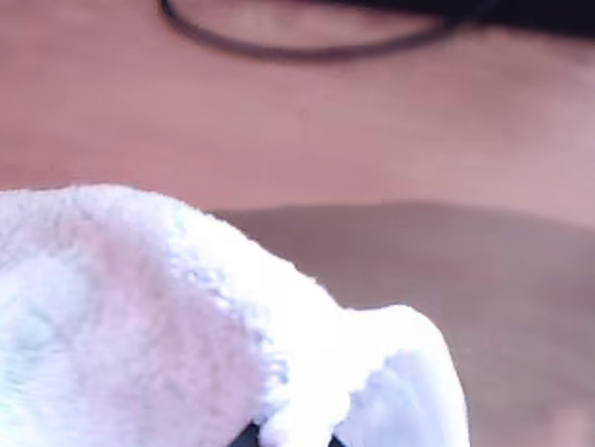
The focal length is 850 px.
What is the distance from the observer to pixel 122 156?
414mm

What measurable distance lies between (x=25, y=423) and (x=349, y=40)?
270 millimetres

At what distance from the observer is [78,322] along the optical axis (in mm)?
170

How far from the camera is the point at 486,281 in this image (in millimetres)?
343

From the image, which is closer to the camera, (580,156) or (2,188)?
(580,156)

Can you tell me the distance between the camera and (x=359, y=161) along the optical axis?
0.376m

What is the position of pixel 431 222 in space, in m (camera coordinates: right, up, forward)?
(0.055, 0.000, 0.357)

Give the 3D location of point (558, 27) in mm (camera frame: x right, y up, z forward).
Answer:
(108, 81, 363)

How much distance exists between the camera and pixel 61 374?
0.556 feet

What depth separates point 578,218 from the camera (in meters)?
0.340

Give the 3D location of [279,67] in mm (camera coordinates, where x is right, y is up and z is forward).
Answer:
(-8, 73, 404)

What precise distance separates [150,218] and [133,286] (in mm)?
14

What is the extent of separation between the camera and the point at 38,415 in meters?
0.170

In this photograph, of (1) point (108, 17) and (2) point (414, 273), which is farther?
(1) point (108, 17)

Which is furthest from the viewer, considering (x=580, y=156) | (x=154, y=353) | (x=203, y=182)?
(x=203, y=182)

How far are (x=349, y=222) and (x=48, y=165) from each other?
159 millimetres

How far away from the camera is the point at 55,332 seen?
17.2 cm

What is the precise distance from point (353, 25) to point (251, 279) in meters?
0.280

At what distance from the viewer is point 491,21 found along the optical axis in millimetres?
374

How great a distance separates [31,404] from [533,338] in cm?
21.5

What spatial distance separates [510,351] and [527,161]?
0.258ft

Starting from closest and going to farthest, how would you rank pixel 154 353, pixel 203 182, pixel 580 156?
pixel 154 353
pixel 580 156
pixel 203 182

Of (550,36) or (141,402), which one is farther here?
(550,36)
